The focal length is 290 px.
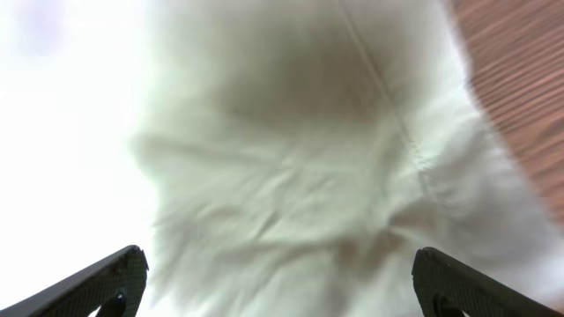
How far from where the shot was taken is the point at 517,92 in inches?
4.59

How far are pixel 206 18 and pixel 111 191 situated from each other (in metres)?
0.094

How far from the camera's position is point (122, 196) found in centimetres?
14.1

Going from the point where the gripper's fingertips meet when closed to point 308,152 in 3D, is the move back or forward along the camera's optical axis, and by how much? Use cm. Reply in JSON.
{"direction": "forward", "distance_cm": 3.5}

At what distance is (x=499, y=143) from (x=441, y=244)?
0.058 metres

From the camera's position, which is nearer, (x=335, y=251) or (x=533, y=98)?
(x=533, y=98)

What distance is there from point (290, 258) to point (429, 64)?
0.374ft

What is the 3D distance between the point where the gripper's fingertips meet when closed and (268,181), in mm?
47

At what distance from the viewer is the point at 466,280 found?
0.228 feet

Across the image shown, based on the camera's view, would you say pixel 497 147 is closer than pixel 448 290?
No

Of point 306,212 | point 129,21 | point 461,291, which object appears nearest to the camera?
point 461,291

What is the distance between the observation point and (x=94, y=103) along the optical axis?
122mm

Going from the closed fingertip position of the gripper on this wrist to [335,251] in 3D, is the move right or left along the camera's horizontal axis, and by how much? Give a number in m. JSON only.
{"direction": "right", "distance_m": 0.030}

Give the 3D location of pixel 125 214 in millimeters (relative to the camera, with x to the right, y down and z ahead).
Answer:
(-79, 29, 145)

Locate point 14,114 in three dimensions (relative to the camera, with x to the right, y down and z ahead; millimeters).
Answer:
(-117, -19, 125)

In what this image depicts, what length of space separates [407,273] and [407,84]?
0.343 feet

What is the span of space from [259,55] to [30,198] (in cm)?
13.6

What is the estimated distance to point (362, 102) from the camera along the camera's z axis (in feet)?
0.393

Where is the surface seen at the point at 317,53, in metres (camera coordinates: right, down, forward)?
(0.015, -0.041, 0.112)

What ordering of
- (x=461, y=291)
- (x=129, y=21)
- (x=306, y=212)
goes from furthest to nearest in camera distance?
(x=306, y=212) → (x=129, y=21) → (x=461, y=291)

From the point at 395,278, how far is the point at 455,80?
0.356 ft

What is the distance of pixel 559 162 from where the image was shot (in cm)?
12.9

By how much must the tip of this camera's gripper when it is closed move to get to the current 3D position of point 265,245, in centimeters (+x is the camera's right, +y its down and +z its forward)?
(-0.7, 1.2, 5.6)

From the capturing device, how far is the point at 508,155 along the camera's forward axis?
0.128 meters

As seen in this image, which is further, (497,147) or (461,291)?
(497,147)

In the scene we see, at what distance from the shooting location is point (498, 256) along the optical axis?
0.151 m

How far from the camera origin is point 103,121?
0.125 meters
